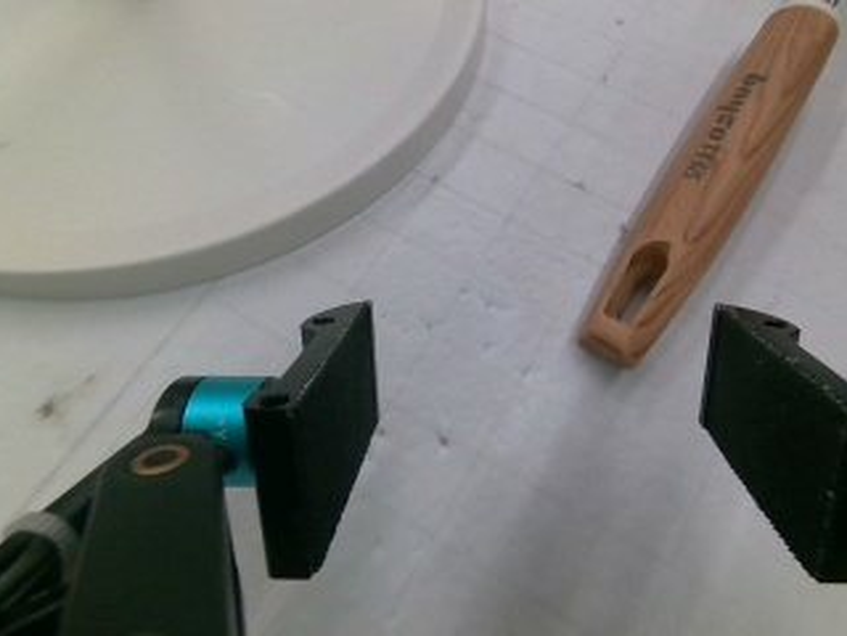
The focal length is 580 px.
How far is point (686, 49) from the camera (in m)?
0.19
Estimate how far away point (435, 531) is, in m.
0.12
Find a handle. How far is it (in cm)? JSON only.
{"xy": [718, 168], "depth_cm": 14.3}
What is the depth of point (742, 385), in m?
0.09
